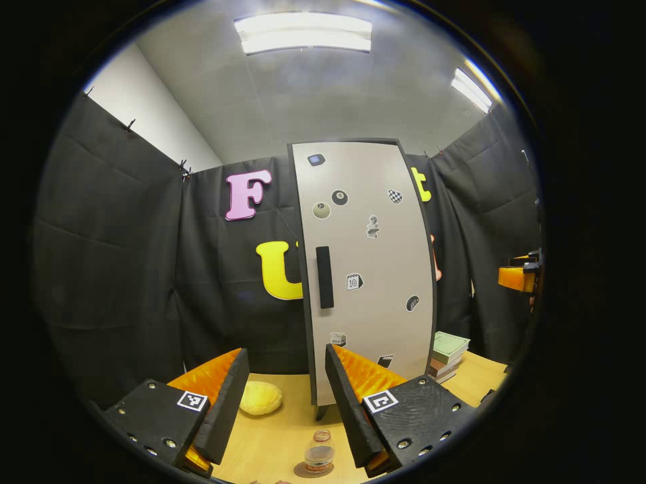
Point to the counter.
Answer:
(274, 443)

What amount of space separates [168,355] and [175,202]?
1105 millimetres

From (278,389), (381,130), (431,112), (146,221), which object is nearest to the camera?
(278,389)

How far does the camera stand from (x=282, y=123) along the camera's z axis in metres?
2.222

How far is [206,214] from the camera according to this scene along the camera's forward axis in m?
1.125

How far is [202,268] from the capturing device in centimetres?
100.7

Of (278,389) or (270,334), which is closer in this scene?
(278,389)

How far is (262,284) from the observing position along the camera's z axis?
3.187 feet

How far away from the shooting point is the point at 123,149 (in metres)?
0.651

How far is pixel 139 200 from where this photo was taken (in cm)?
81.9

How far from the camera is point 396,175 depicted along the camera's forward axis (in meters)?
0.637

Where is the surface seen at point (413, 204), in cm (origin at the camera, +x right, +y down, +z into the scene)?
(28.2, -13.0, 60.8)

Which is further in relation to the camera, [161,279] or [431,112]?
[431,112]

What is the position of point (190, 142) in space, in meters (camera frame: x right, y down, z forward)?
(-1.493, -1.374, 1.909)

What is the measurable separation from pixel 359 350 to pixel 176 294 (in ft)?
3.403

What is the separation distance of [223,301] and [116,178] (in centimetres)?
93.9

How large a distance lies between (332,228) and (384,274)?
20.6 centimetres

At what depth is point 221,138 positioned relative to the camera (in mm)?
2366

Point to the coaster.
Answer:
[302,470]
